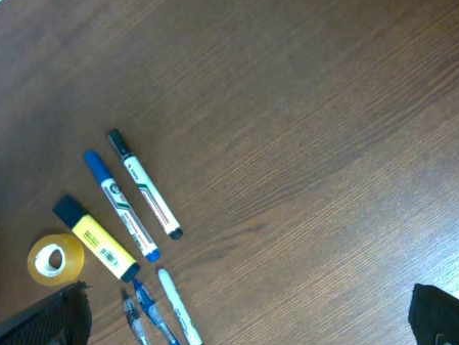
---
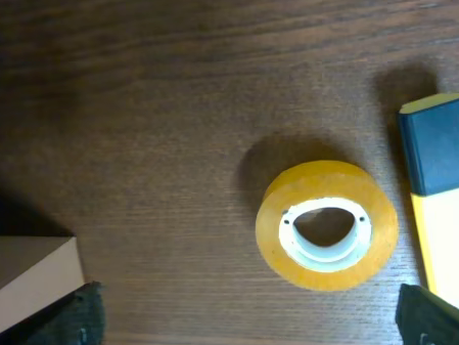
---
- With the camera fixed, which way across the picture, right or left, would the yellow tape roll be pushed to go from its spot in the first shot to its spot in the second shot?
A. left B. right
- B. right
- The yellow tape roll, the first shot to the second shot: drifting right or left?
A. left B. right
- B. right
